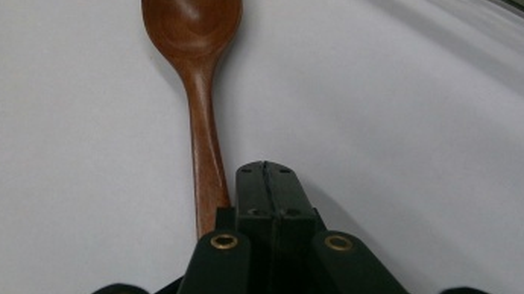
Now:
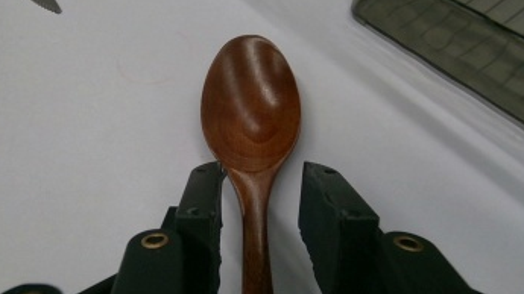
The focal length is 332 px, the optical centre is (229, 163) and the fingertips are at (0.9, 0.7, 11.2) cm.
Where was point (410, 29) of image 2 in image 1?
out of view
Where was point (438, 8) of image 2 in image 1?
out of view
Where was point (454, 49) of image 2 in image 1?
out of view
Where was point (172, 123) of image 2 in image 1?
[118, 30]
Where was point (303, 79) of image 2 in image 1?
out of view
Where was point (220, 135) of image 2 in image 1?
[165, 32]
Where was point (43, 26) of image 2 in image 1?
out of view
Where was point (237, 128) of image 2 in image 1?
[182, 25]
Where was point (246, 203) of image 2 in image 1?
[192, 85]
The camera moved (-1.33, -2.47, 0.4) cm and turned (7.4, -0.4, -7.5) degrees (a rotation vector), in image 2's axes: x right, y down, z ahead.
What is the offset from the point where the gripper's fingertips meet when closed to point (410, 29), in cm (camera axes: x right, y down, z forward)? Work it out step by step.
Same point in image 1: out of view, so can't triangulate
Depth ~ 14.9 cm
Right of the camera ~ 8.3 cm
Down from the camera ~ -6.1 cm
From the fingertips = (right, down, depth) - fingertips = (8.3, -6.1, 14.9) - (0.9, 0.7, 11.2) = (7.4, -6.8, 3.7) cm
Would closing now pinch that exact spot? no
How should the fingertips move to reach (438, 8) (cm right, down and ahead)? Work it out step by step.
Same point in image 1: out of view, so can't triangulate
Depth ~ 13.6 cm
Right of the camera ~ 8.7 cm
Down from the camera ~ -6.5 cm
From the fingertips = (right, down, depth) - fingertips = (8.7, -6.5, 13.6) - (0.9, 0.7, 11.2) = (7.8, -7.2, 2.4) cm
Would closing now pinch that exact spot? no
